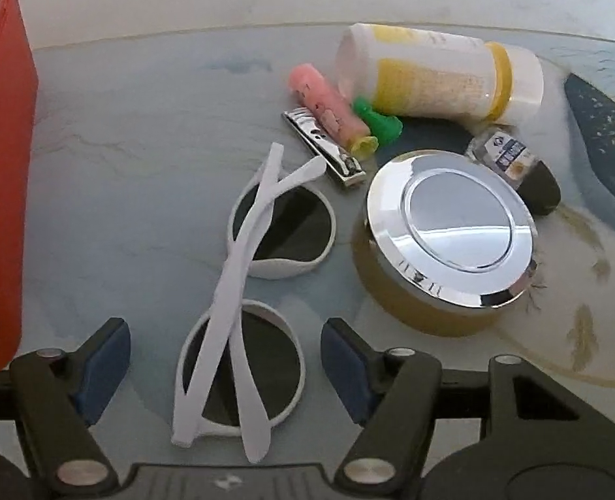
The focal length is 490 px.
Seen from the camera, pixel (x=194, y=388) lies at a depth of 5.7 in.
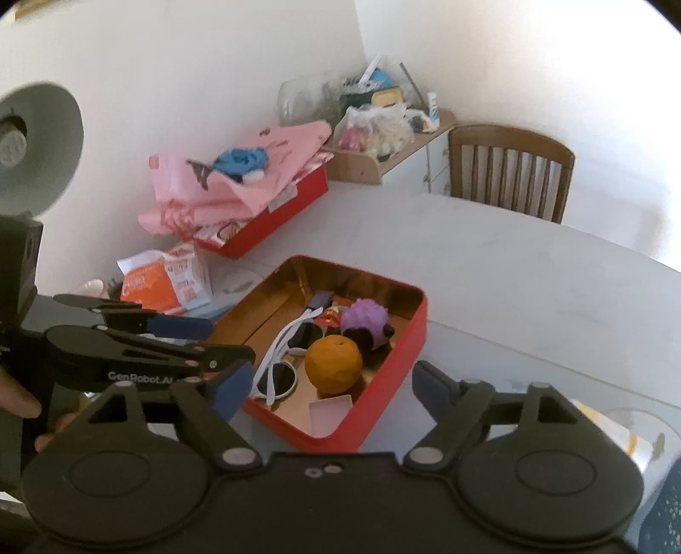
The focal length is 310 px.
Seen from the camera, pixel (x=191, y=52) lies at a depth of 20.1 in.
